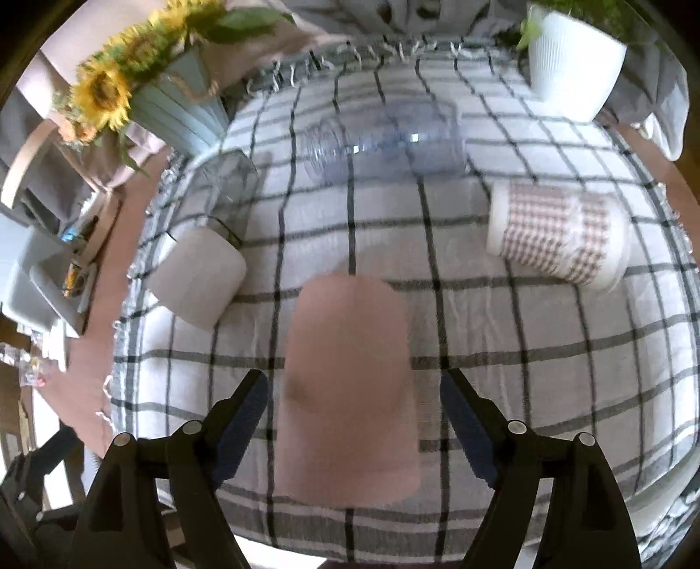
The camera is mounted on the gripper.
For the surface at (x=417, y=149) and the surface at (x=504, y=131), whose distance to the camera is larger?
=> surface at (x=504, y=131)
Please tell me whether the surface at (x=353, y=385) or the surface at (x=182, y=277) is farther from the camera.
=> surface at (x=182, y=277)
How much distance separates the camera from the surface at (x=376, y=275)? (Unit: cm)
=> 18.7
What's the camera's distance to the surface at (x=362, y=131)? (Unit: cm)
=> 17.2
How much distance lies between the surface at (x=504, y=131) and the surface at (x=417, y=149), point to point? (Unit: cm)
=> 13.2
